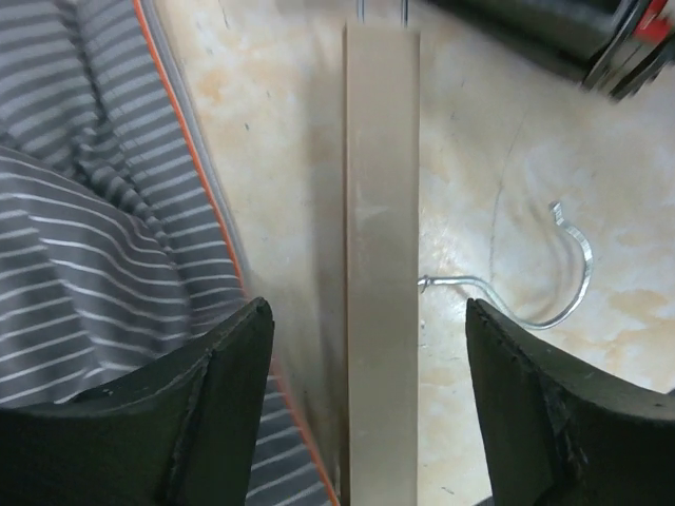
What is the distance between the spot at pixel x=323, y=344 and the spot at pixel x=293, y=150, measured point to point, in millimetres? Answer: 82 millimetres
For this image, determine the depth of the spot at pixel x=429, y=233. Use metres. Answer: 0.196 metres
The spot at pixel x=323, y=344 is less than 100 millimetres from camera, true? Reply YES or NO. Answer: NO
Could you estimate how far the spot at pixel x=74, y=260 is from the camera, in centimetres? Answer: 15.4 centimetres
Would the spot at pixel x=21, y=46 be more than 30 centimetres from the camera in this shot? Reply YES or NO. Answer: NO
